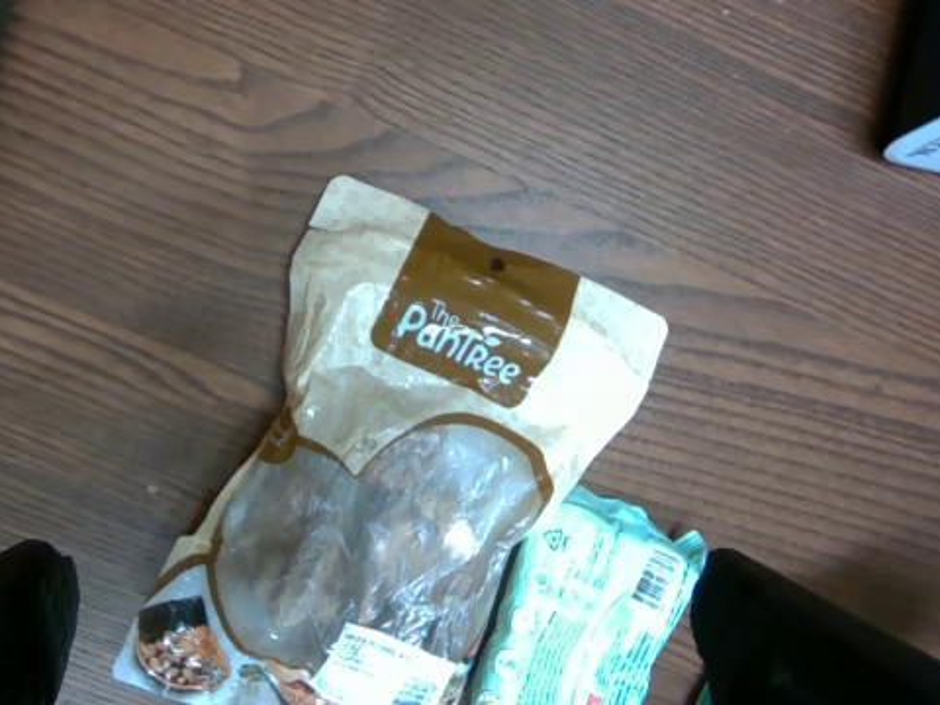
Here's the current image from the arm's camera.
[request] Am I, at my fingertips, closer than 4in to the brown Pantree snack pouch?
[reply] no
[request] Depth of the green packet from the viewer?
[reply] 10.6in
[request] Relative to my gripper, is the green packet on the left or the right?
[reply] right
